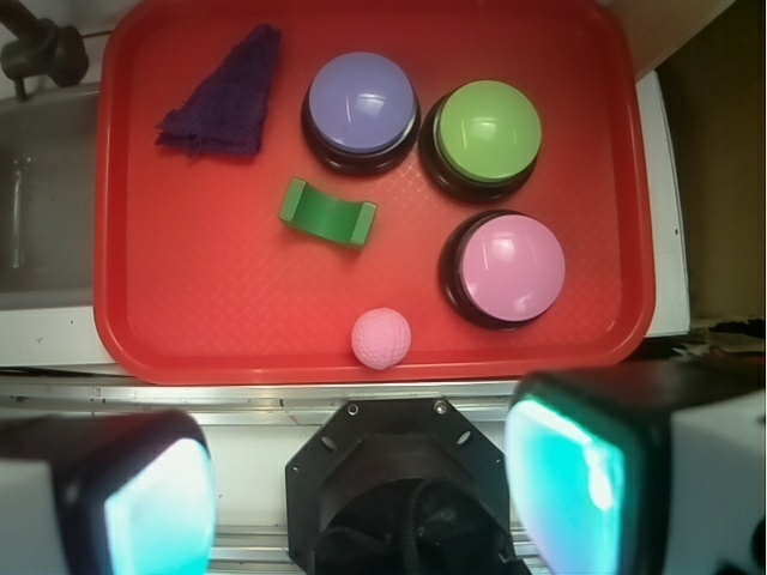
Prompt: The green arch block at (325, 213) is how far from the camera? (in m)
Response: About 0.291 meters from the camera.

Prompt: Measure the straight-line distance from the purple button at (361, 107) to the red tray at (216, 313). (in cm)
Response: I'd say 18.5 centimeters.

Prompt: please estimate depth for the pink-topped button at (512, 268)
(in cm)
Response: Looks like 27.4 centimeters.

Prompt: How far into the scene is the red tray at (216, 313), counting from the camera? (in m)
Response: The red tray at (216, 313) sits about 0.300 meters away.

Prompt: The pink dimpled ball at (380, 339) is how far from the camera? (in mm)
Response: Somewhere near 277 millimeters.

